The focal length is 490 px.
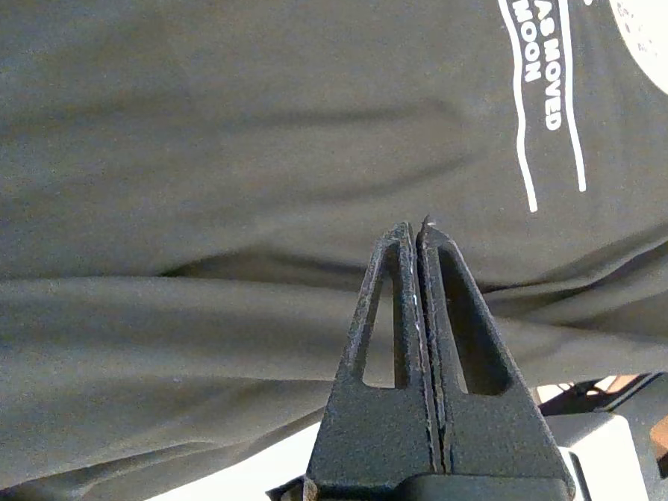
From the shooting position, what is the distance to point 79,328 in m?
0.148

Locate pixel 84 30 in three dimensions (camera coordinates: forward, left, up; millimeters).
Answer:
(136, 67, 59)

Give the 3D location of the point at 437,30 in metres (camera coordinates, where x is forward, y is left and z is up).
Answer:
(0.178, -0.039, 0.081)

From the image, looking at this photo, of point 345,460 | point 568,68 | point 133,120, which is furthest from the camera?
point 568,68

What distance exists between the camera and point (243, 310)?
0.170 metres

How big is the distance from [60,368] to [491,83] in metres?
0.181

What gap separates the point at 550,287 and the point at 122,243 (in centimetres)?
18.8

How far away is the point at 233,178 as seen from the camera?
6.29 inches

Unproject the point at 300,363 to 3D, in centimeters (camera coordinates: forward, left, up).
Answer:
(17.8, 1.2, -4.2)

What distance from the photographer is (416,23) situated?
17.4 cm

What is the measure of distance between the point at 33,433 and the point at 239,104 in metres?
0.117

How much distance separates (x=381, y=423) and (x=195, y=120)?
0.113 meters

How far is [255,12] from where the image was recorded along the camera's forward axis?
0.500 feet

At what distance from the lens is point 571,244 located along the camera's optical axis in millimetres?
224

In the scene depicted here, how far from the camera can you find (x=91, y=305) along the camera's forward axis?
149mm

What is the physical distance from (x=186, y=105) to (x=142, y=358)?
3.12 inches

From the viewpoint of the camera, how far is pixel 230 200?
160 mm

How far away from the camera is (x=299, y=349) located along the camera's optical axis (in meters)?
0.178

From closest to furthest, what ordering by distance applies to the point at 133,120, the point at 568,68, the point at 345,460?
the point at 345,460 < the point at 133,120 < the point at 568,68

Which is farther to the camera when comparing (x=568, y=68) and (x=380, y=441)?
(x=568, y=68)

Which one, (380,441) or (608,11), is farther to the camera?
(608,11)

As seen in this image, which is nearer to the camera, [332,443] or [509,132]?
[332,443]

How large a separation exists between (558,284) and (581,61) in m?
0.103
